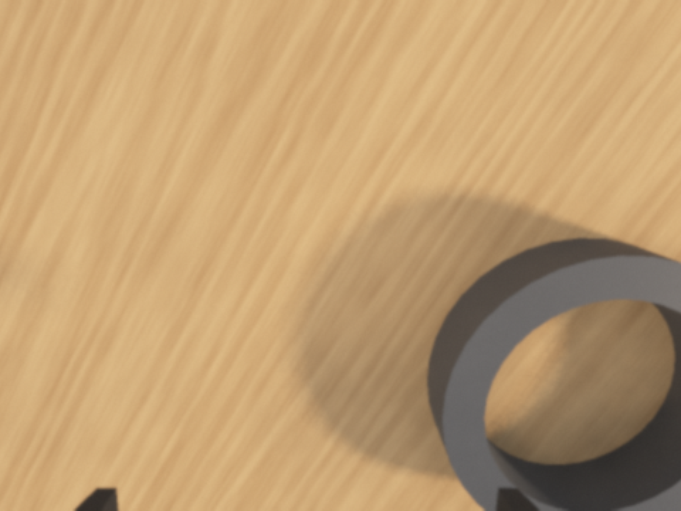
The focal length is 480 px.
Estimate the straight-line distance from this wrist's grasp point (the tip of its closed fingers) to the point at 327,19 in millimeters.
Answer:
136

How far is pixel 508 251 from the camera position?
16.7cm

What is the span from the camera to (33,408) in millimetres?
176

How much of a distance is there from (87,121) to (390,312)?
0.392 feet

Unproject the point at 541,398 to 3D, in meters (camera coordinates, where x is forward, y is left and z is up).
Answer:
(0.181, -0.074, -0.053)

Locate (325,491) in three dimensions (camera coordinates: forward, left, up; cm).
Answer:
(18.9, 0.6, -9.3)

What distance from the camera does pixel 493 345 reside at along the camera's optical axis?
0.149 m

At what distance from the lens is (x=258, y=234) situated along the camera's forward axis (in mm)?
162

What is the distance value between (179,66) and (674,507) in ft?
0.713

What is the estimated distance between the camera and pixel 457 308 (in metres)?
0.167

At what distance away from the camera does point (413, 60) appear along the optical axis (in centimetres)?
15.0

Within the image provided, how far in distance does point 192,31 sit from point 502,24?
0.095 metres

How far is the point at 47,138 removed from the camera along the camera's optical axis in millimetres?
152

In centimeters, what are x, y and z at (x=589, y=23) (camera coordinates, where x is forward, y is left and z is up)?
(14.9, -7.5, 7.0)

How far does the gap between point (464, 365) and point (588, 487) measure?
7.5 cm

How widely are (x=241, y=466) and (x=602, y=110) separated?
17.9 centimetres

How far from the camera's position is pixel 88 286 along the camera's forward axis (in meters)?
0.164

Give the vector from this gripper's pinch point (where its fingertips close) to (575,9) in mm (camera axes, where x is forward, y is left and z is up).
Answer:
(36, -78, 134)

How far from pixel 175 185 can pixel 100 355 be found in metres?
0.070

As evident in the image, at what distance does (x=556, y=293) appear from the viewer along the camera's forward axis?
145 mm
